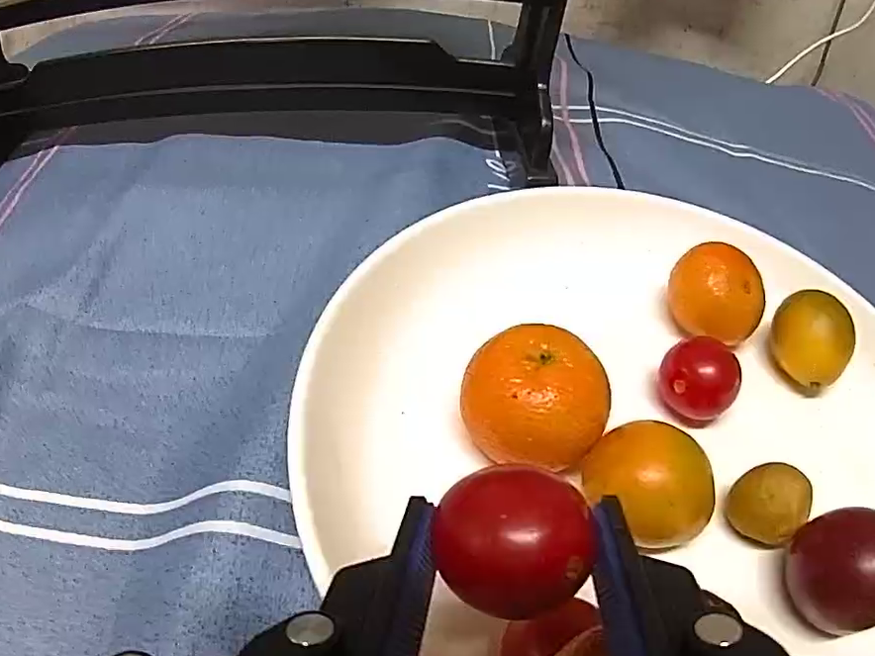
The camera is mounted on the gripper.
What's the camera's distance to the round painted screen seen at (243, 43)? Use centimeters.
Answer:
26.3 cm
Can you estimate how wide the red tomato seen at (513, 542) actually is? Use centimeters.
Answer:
2.9 cm
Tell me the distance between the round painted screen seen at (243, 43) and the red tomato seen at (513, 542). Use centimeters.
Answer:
29.1 cm
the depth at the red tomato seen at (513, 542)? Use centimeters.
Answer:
10.3 cm
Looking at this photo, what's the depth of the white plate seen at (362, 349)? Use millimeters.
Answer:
188 mm
